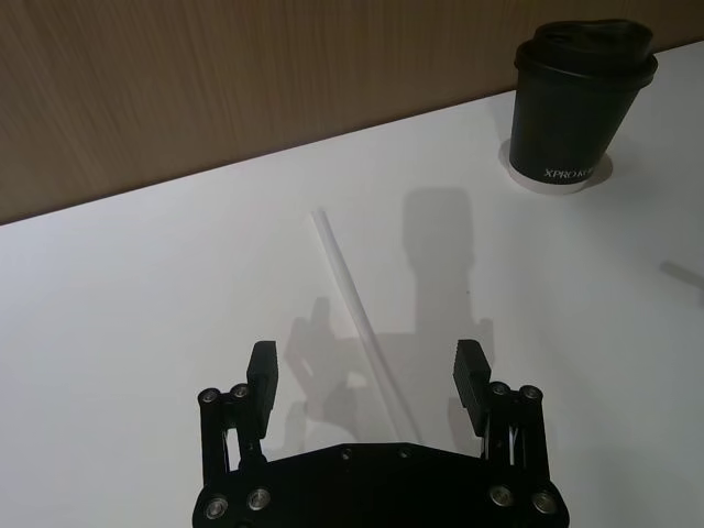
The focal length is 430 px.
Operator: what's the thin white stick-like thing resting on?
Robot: it's lying on the white tabletop.
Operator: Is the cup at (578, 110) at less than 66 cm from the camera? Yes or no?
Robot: Yes
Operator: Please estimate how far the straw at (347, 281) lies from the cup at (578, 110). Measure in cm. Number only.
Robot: 18.7
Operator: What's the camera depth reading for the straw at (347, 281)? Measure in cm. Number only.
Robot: 28.4
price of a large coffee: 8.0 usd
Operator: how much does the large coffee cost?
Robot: the large coffee costs 8.0 usd.
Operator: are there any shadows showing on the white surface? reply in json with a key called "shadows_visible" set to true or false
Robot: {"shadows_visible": true}
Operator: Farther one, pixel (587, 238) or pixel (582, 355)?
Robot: pixel (587, 238)
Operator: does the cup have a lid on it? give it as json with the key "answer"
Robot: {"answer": "yes"}
